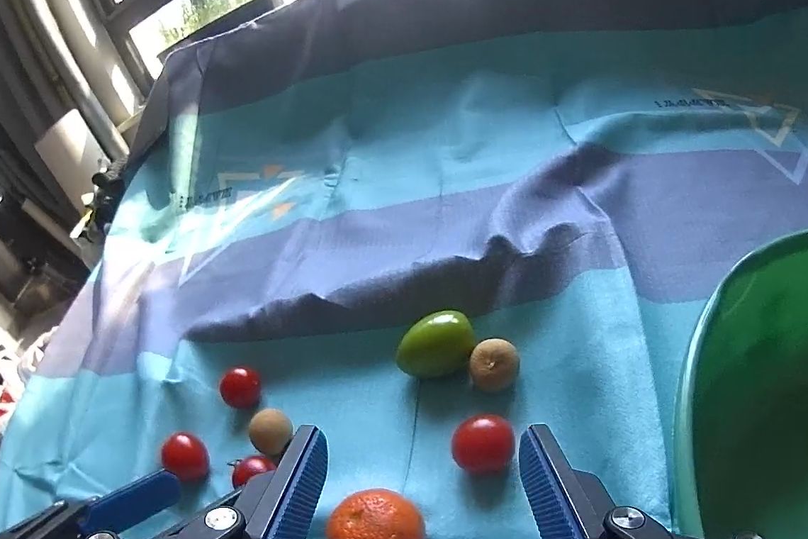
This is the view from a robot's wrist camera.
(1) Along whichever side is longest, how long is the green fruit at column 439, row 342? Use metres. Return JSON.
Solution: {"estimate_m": 0.045}
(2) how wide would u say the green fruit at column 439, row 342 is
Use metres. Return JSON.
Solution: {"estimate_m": 0.032}
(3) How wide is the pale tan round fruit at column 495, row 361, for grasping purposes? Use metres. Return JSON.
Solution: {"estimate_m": 0.025}
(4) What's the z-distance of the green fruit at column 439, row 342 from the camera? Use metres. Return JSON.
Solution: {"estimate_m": 0.227}
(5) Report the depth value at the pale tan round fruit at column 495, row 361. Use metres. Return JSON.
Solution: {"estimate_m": 0.213}
